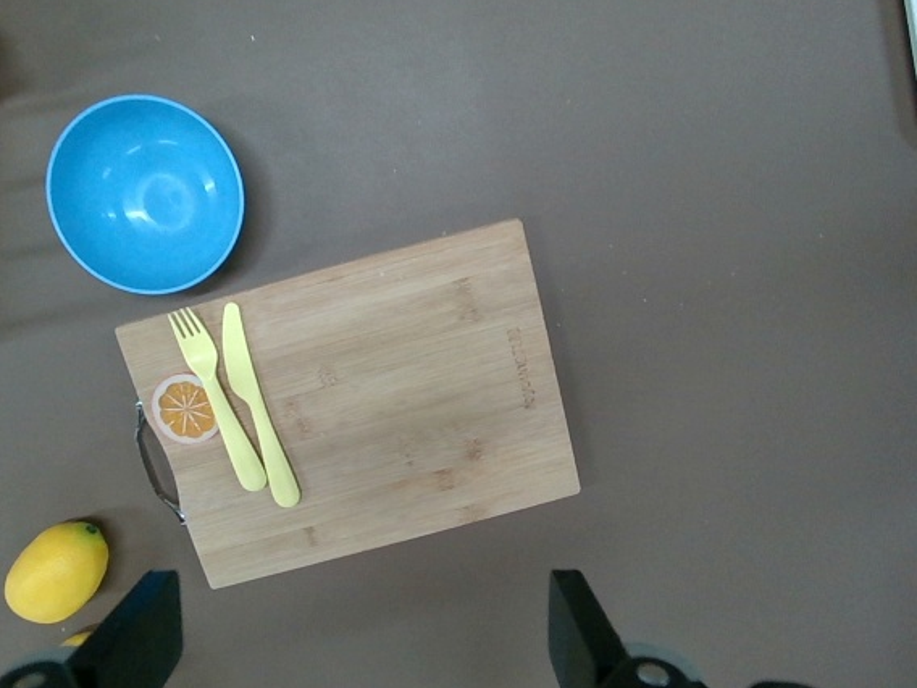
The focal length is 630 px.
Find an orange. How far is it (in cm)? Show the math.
Pixel: (183, 412)
Edges: (169, 378), (195, 443)
Size in the image = sqrt((195 - 169)^2 + (443 - 378)^2) = 70 px
Actual size ≈ 5.6 cm
Depth = focal length * actual size / size in the image = 630 * 5.6 / 70 = 50.4 cm
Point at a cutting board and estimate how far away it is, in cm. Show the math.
Pixel: (406, 369)
Edges: (166, 455), (551, 355)
Size in the image = sqrt((551 - 166)^2 + (455 - 355)^2) = 398 px
Actual size ≈ 32.2 cm
Depth = focal length * actual size / size in the image = 630 * 32.2 / 398 = 51.0 cm
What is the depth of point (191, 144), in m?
0.45
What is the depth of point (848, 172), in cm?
50.1
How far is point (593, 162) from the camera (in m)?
0.49
